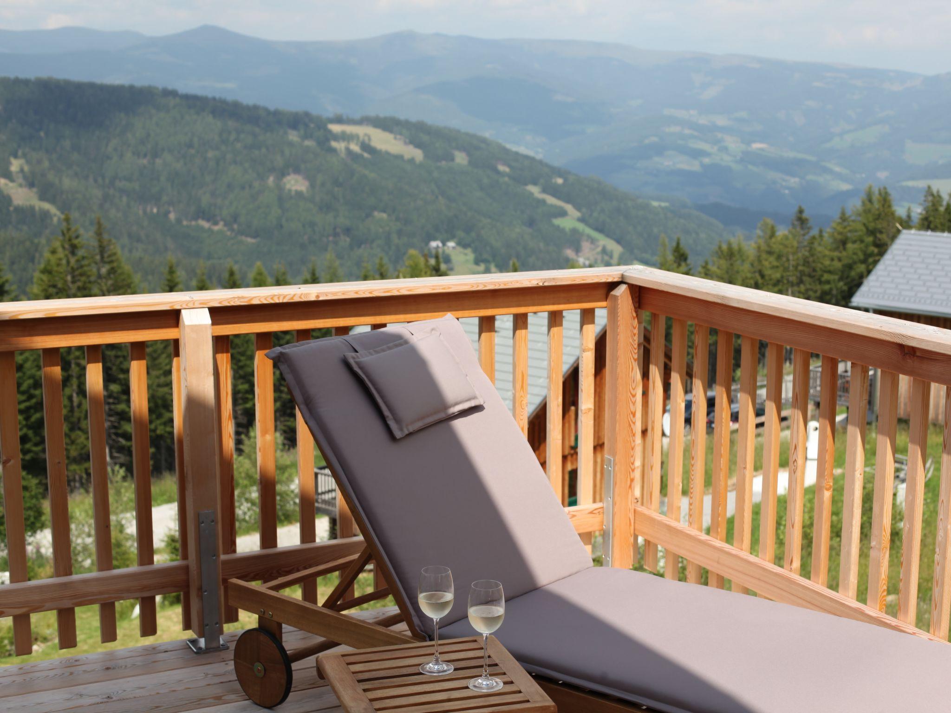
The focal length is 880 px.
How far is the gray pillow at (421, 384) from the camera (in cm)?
227.1
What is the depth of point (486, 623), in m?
1.51
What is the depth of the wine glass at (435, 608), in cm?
158.1
